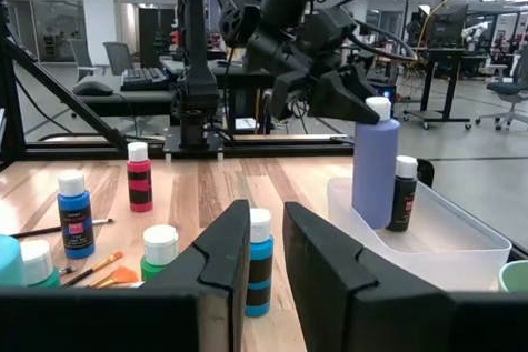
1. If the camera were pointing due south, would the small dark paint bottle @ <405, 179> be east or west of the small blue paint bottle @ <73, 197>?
West.
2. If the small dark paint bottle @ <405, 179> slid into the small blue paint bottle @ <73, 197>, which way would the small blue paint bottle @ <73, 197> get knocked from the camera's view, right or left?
Left.
